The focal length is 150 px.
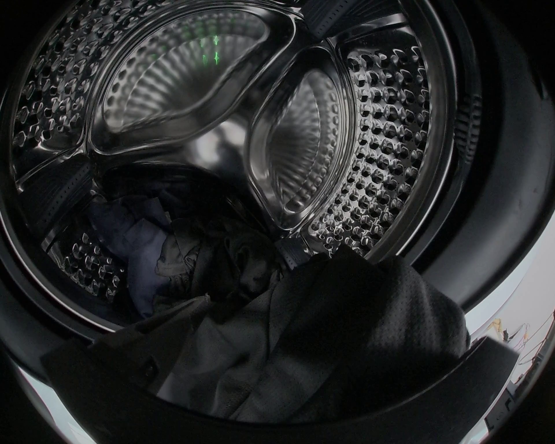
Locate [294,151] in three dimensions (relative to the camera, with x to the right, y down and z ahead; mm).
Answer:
(29, -126, 256)

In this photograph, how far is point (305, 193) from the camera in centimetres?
32.0

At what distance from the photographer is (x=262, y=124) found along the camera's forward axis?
0.195m

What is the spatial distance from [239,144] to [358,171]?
215 millimetres

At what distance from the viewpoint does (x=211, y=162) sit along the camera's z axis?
19.4 cm

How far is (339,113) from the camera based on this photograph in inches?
9.29

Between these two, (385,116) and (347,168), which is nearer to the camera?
(385,116)

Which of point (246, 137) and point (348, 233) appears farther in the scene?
point (348, 233)

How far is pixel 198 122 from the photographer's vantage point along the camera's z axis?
0.534 feet

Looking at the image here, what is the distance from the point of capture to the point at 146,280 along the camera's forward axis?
0.416 ft

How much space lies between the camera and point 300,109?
21.4cm

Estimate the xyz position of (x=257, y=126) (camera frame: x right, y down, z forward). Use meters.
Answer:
(-0.030, -0.138, 0.194)

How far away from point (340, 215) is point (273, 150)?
0.176 meters

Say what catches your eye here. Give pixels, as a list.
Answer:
- dark mesh garment [358, 324]

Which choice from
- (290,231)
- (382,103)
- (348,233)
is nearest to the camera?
(382,103)

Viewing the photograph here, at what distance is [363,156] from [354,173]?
38 mm

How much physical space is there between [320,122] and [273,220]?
21.7 cm

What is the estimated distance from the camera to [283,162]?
25.7 centimetres
